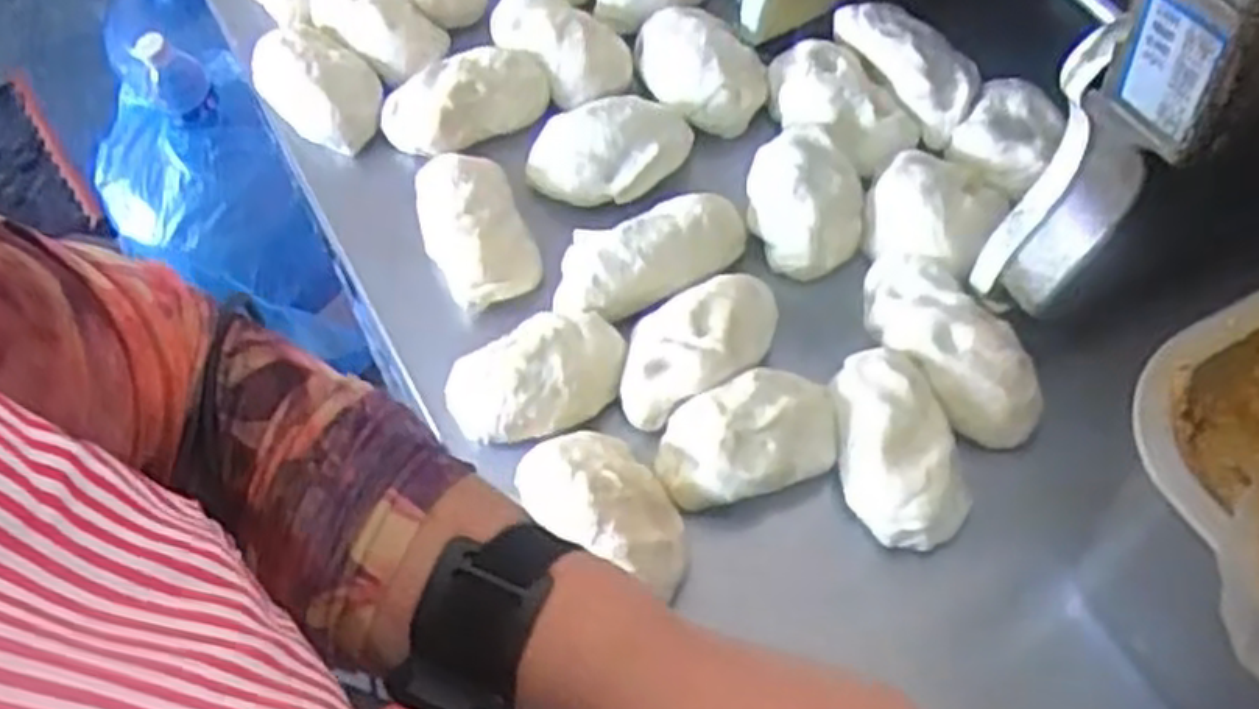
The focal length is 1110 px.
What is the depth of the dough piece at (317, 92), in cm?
68.0
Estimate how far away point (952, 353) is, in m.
0.55
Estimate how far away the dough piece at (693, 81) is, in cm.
66.4
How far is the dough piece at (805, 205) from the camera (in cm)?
61.0
